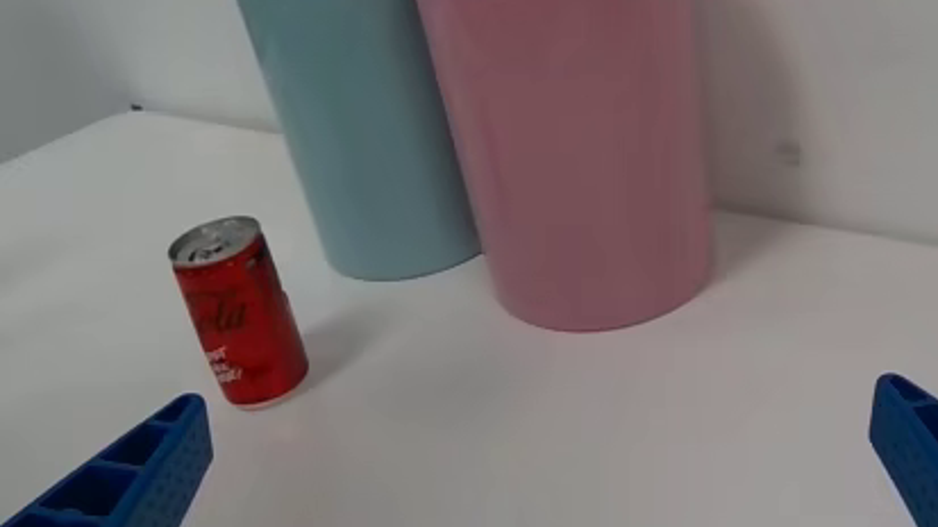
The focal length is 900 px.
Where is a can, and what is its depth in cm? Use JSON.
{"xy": [237, 300], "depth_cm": 49.3}
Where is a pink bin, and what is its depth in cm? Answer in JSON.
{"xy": [568, 89], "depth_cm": 46.8}
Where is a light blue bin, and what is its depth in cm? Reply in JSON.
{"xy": [341, 48], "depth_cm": 55.3}
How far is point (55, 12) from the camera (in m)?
1.166
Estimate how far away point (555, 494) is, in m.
0.422
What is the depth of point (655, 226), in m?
0.514
